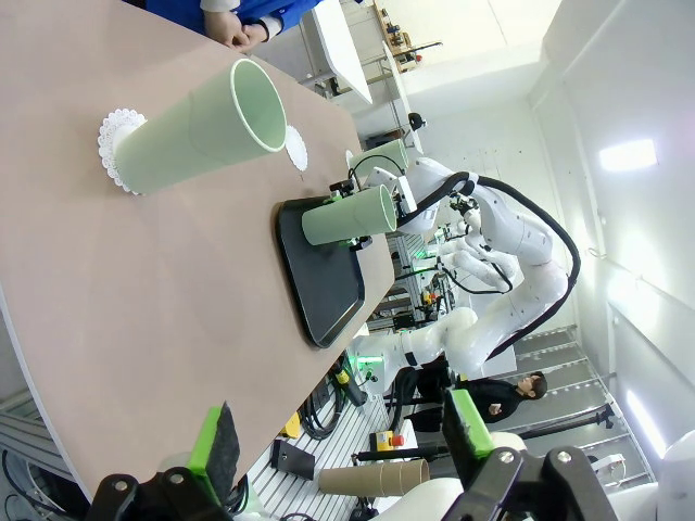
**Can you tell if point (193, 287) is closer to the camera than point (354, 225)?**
Yes.

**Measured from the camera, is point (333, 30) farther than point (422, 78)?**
No.

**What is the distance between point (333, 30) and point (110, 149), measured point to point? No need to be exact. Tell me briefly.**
~54 in

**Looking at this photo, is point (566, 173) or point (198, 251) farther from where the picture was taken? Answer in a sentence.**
It would be point (566, 173).

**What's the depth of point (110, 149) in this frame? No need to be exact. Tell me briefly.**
Close to 13 in.

